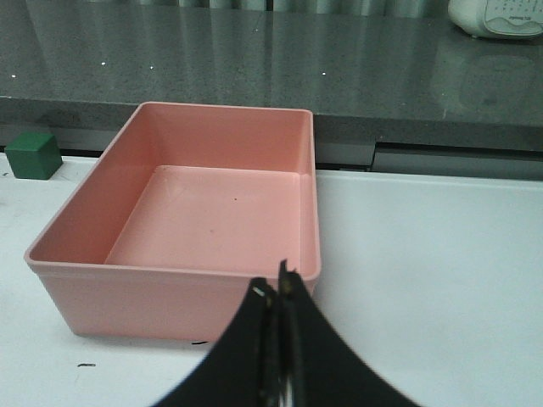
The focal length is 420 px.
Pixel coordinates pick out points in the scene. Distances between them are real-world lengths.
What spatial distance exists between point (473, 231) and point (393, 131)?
0.568 feet

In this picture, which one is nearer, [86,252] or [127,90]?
[86,252]

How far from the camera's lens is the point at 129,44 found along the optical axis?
81.9 centimetres

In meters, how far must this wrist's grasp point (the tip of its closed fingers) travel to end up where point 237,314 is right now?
0.03

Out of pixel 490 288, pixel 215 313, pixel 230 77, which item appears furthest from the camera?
pixel 230 77

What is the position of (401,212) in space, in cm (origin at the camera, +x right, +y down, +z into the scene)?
(17.9, 2.5, 56.3)

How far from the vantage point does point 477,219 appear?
55.6 cm

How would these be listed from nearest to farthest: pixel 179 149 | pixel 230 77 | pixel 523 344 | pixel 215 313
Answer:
pixel 215 313 → pixel 523 344 → pixel 179 149 → pixel 230 77

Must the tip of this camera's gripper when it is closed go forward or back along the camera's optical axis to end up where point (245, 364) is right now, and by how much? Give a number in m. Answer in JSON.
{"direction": "back", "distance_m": 0.043}

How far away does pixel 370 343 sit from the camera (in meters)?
0.40

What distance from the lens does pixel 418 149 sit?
2.073 feet

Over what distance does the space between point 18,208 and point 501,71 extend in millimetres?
811

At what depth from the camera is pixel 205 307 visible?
0.36 m

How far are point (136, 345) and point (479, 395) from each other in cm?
30.7

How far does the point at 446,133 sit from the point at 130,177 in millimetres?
438

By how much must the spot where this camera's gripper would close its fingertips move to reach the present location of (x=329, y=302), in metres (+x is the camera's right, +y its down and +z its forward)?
(0.060, 0.082, 0.321)

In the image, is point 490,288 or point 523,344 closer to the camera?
point 523,344

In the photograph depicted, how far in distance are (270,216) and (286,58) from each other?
0.37 metres

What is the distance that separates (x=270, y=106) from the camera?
2.015 ft

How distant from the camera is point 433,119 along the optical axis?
1.933 ft

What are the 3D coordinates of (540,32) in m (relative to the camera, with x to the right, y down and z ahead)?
(0.568, -0.336, 0.877)

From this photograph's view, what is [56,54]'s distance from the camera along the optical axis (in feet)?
2.49

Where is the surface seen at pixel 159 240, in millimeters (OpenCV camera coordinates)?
(-130, 56, 500)

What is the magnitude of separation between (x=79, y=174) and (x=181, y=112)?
0.589ft

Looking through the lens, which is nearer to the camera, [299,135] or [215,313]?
[215,313]

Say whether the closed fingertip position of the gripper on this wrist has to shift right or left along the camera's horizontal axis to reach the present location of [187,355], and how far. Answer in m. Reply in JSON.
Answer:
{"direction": "left", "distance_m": 0.078}

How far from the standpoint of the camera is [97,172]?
448mm
